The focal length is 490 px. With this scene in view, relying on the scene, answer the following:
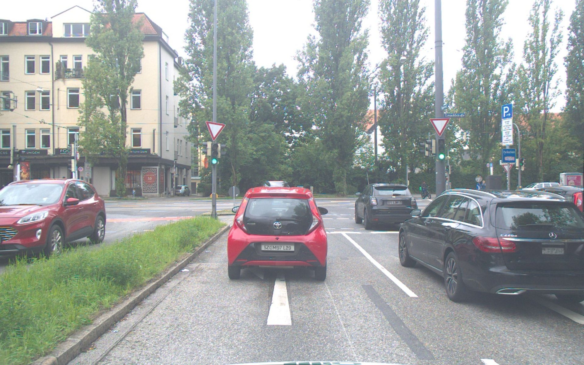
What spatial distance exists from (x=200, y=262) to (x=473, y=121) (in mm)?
53738

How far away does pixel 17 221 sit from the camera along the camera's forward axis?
388 inches

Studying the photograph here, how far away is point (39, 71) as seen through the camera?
58180 mm

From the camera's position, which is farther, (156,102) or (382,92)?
(156,102)

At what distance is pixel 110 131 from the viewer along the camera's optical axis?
48.2m

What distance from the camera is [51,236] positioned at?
10178mm

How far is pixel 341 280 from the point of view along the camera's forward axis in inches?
312

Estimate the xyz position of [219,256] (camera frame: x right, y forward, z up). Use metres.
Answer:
(-1.62, 10.34, -1.54)

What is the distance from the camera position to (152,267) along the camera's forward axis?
7607mm

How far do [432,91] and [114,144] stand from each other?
3630 cm

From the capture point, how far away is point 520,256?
18.6 feet

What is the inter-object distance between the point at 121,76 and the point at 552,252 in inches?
1913

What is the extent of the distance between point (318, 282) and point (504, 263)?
2877mm

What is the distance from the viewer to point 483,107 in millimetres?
55868

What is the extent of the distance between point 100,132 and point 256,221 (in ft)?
147

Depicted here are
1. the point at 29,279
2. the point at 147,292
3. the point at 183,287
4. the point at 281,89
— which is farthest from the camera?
the point at 281,89

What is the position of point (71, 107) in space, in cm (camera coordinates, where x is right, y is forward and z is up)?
(-2831, 6164, 858)

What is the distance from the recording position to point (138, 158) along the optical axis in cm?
5680

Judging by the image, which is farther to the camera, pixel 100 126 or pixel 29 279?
pixel 100 126

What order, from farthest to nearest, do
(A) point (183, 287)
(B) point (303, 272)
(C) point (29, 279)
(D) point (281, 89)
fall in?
1. (D) point (281, 89)
2. (B) point (303, 272)
3. (A) point (183, 287)
4. (C) point (29, 279)

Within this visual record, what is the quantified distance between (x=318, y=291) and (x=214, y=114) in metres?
42.9

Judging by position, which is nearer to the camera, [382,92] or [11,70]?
[382,92]

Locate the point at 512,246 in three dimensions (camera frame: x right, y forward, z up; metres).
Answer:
(2.50, 5.69, -0.74)
